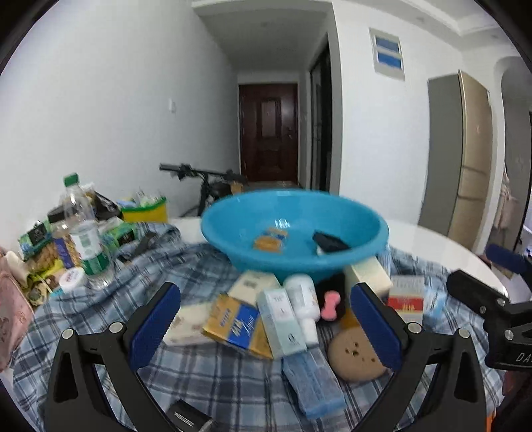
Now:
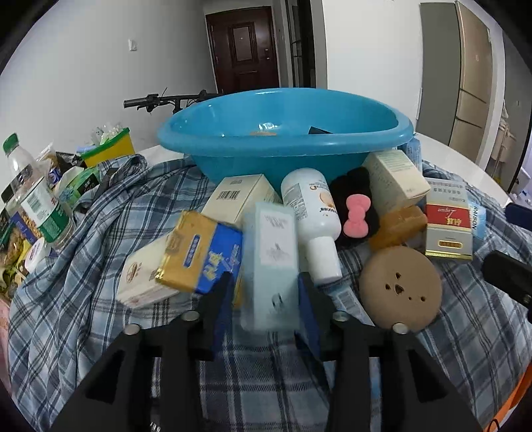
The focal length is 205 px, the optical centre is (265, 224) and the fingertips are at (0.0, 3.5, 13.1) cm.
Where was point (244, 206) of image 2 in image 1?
[259, 294]
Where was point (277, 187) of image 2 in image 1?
[281, 281]
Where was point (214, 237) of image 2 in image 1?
[238, 311]
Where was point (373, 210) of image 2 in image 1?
[342, 303]
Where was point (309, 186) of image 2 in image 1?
[302, 288]
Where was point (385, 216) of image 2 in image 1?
[350, 307]
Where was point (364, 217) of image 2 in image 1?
[335, 308]
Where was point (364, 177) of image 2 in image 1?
[341, 280]
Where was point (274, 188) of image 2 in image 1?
[279, 282]
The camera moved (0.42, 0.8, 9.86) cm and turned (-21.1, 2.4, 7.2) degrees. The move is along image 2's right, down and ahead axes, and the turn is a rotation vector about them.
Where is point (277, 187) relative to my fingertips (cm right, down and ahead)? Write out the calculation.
Match in image 1: (281, 281)
Lens distortion: too large to triangulate
Estimated depth ≈ 17.9 cm
Right of the camera = (x - centre x) · depth / focal length = (277 - 265) · 17.9 / 205 = 1.0 cm
Down from the camera = (y - centre y) · depth / focal length = (187 - 224) · 17.9 / 205 = -3.2 cm
Offset = (right, down, depth) - fingertips = (1.0, -3.2, 17.9) - (0.0, 3.5, 13.1) = (1.0, -6.7, 4.8) cm
Would closing now pinch that exact spot? no
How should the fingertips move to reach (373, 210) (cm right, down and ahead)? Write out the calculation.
Match in image 1: (342, 303)
Lens distortion: significant, but it mostly cancels in the depth
Corrected for the turn = (342, 303) rotated by (21.1, -2.4, -7.2) degrees = (332, 215)
Shift in x = 332 - 373 = -41 px
Pixels from centre = 332 - 265 = 67 px
Depth = (focal length · move right - pixels from centre · move ahead) / shift = (205 · 0.42 - 67 · 9.86) / (-41) = (86.1 - 660.62) / (-41) = -574.52 / (-41) = 14.0 cm
Right of the camera ≈ 8.2 cm
Down from the camera ≈ -1.1 cm
Offset = (right, down, depth) - fingertips = (8.2, -1.1, 14.0) - (0.0, 3.5, 13.1) = (8.2, -4.6, 0.9) cm
Would closing now pinch that exact spot? no
